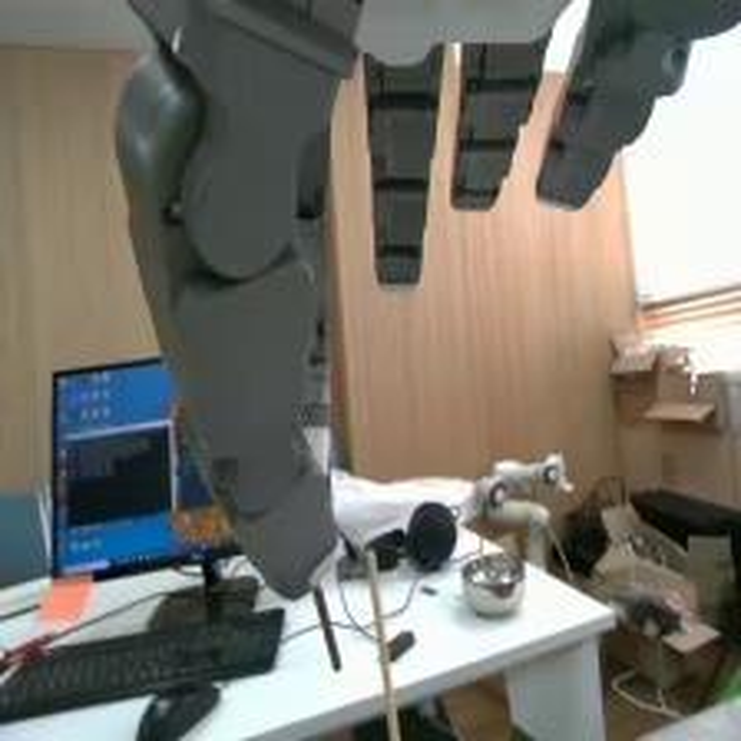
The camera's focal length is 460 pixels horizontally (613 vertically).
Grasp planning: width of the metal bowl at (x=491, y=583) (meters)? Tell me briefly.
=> The breadth of the metal bowl at (x=491, y=583) is about 0.10m.
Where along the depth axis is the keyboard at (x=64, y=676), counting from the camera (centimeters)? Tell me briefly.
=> The keyboard at (x=64, y=676) lies at roughly 72cm from the camera.
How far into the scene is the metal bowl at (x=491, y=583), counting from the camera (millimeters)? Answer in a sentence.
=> From the viewpoint of this photo, the metal bowl at (x=491, y=583) is 750mm away.
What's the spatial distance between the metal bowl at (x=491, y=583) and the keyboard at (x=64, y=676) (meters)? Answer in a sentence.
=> Taking depth into account, the metal bowl at (x=491, y=583) and the keyboard at (x=64, y=676) are 0.69m apart.
